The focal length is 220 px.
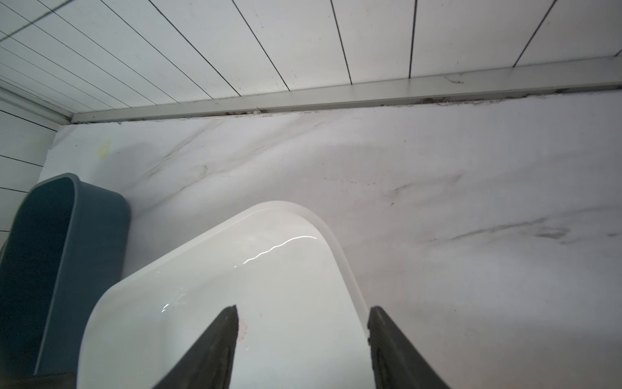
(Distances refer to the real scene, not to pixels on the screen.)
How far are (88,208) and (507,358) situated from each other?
0.41 metres

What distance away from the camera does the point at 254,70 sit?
0.827 ft

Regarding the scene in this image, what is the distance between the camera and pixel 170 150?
310mm

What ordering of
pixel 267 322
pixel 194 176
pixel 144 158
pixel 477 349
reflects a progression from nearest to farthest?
pixel 477 349 → pixel 267 322 → pixel 194 176 → pixel 144 158

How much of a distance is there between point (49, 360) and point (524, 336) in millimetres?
418

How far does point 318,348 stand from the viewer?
16.9 centimetres

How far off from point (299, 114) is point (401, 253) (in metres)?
0.17

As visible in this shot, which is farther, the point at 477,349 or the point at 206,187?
the point at 206,187

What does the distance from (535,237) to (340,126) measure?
0.540 feet

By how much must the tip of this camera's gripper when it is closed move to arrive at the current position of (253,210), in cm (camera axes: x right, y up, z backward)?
(-3.8, 3.9, -6.6)

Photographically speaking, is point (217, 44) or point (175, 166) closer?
point (217, 44)

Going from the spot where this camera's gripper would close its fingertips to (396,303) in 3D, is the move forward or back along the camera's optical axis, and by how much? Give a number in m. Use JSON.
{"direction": "forward", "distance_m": 0.066}

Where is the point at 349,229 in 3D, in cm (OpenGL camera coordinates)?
(4.0, -2.8, -18.7)

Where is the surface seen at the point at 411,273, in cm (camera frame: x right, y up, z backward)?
(8.1, -5.5, -16.2)

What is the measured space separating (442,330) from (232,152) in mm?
250

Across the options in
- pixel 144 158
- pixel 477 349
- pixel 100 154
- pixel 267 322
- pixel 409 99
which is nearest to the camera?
pixel 477 349

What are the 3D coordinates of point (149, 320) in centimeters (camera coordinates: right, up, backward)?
(-16.0, -12.3, -22.7)

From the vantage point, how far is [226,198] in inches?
9.70

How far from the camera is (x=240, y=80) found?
27.1cm

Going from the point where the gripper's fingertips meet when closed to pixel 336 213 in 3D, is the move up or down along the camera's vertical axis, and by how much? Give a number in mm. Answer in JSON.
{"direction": "up", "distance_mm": 34}

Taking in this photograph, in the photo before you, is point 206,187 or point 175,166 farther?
point 175,166

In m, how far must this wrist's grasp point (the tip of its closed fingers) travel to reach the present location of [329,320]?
0.09

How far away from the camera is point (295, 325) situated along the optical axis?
0.18m

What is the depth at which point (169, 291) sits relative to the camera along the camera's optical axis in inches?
8.90

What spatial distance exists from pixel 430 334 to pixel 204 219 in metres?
0.23

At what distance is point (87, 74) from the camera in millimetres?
330

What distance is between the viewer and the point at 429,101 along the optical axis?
21.0cm
